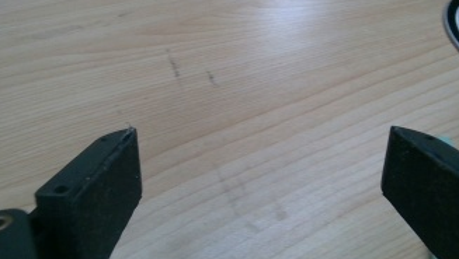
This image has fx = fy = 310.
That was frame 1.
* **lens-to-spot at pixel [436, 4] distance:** 26.0 cm.
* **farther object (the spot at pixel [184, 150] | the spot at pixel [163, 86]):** The spot at pixel [163, 86].
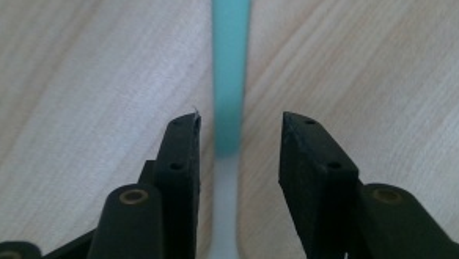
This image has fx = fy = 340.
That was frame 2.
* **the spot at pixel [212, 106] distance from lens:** 13.0 cm.
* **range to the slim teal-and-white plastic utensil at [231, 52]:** 12.5 cm.
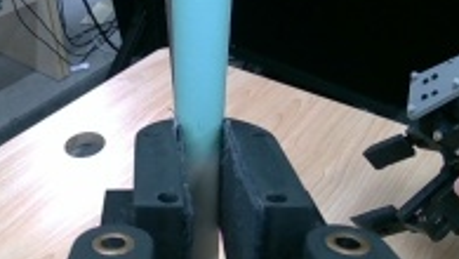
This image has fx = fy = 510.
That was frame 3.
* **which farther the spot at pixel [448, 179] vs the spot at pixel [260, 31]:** The spot at pixel [260, 31].
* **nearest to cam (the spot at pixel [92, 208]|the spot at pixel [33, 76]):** The spot at pixel [92, 208].
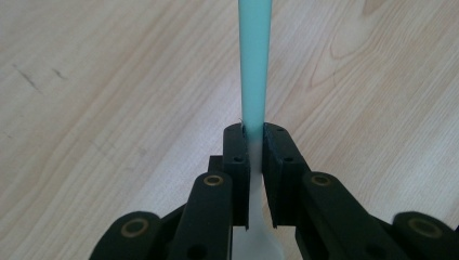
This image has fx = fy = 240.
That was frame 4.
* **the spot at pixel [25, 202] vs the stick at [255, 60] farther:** The spot at pixel [25, 202].
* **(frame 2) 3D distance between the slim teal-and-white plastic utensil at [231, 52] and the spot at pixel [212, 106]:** 2.1 cm.
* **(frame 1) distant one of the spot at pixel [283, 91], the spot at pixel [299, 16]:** The spot at pixel [299, 16].
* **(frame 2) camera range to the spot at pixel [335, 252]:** 8.1 cm.
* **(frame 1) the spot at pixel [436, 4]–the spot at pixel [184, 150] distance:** 25.3 cm.
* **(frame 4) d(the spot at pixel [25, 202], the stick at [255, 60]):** 20.8 cm.
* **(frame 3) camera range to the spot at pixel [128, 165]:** 56.6 cm.
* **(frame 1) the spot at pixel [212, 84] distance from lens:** 20.1 cm.
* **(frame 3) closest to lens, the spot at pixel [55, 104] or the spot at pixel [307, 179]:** The spot at pixel [307, 179].
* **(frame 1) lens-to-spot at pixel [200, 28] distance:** 23.3 cm.
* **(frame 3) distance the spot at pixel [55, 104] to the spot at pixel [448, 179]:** 160.8 cm.
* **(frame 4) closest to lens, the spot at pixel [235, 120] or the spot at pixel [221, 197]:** The spot at pixel [221, 197].
